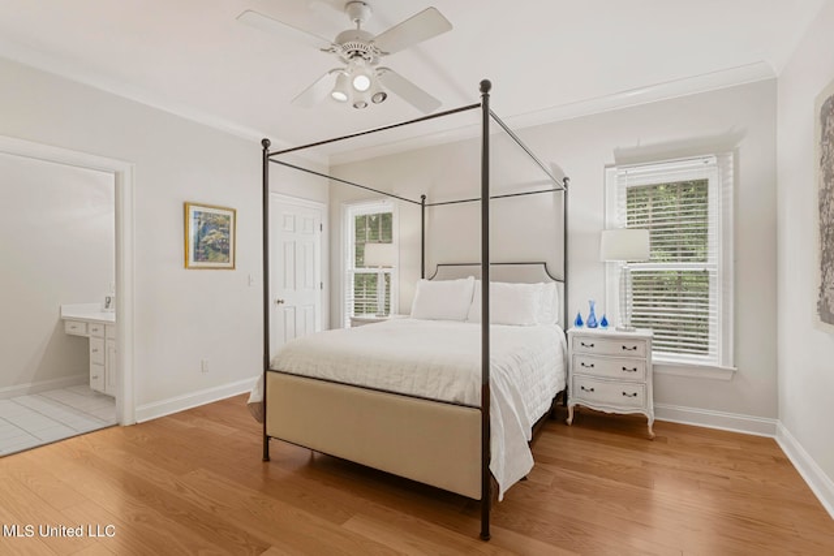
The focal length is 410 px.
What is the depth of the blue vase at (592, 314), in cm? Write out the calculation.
Opposite edges: (592, 300), (592, 328)
Physical size: about 23.9 cm
Size in pixels = 328 - 300 = 28 px
Distance = focal length * physical size / size in pixels = 410 * 23.9 / 28 = 350.0 cm
